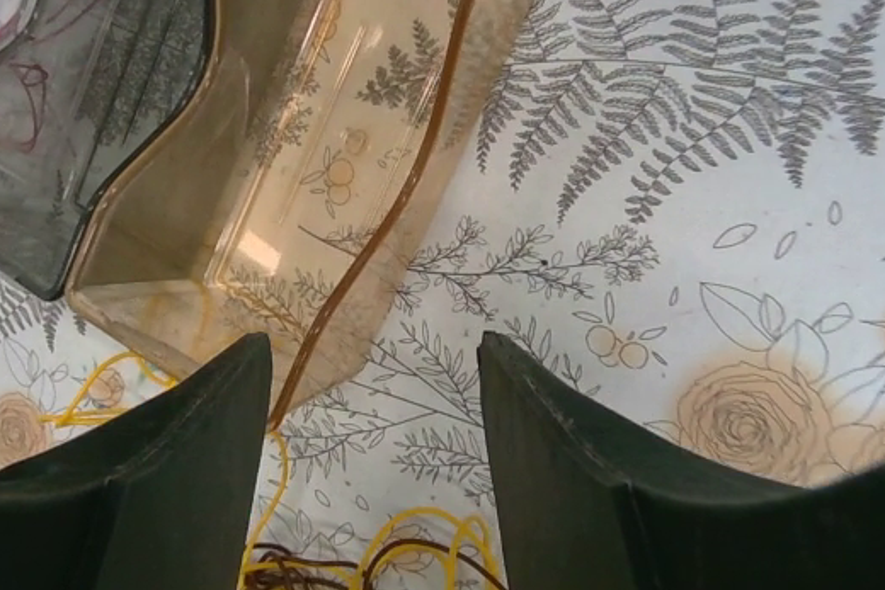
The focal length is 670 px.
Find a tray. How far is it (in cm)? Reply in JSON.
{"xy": [274, 213], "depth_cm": 24.9}
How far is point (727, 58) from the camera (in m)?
0.196
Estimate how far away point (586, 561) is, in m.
0.072
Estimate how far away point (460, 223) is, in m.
0.225
